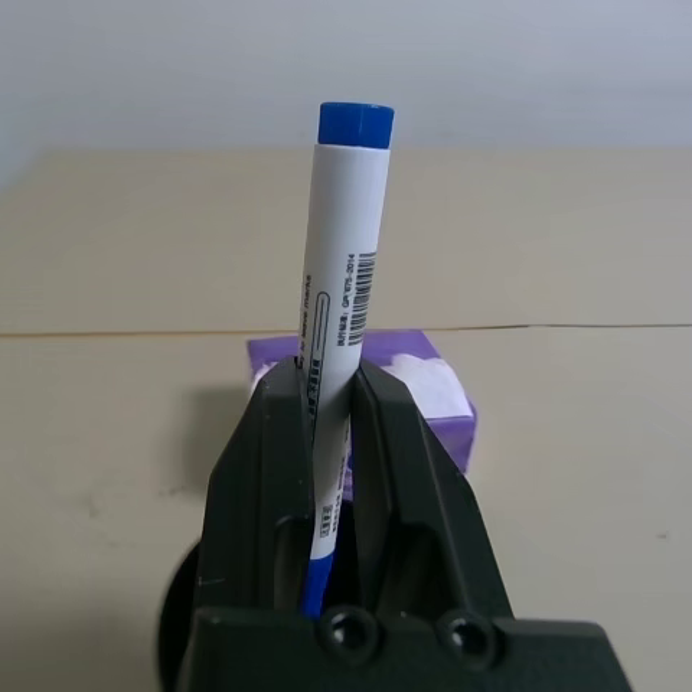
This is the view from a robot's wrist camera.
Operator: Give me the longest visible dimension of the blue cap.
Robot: 0.014 m
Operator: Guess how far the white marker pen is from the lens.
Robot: 0.105 m
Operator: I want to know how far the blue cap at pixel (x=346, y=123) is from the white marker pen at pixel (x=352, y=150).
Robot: 0.005 m
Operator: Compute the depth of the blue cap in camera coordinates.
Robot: 0.104 m
